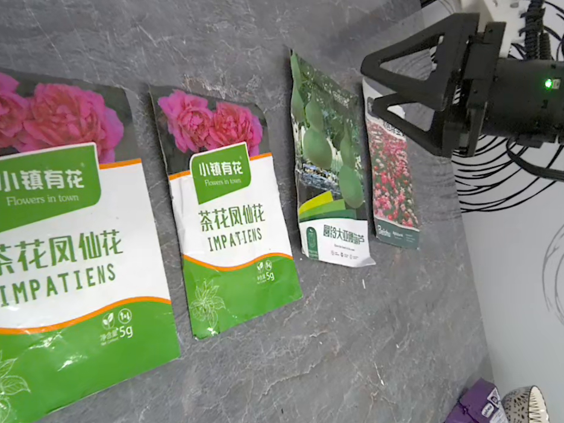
In the comparison between the spot at pixel x=354, y=220 and the spot at pixel x=115, y=229, the closer to the camera is the spot at pixel x=115, y=229.
The distance between the lens and the spot at pixel x=496, y=297 is 0.692 m.
The spot at pixel x=360, y=414 has a depth from the camera of 0.356 m.
The spot at pixel x=115, y=229 and the spot at pixel x=496, y=297 are 0.664 m apart.
Measured from the camera, the farther of the spot at pixel x=466, y=123 and the spot at pixel x=5, y=305 is the spot at pixel x=466, y=123.
The depth of the spot at pixel x=315, y=2 is 0.426 m.
The actual distance between the spot at pixel x=315, y=2 and the spot at pixel x=466, y=123 is close to 0.192 m.
As the crow flies, the spot at pixel x=354, y=220 to the spot at pixel x=360, y=414 is 0.164 m.
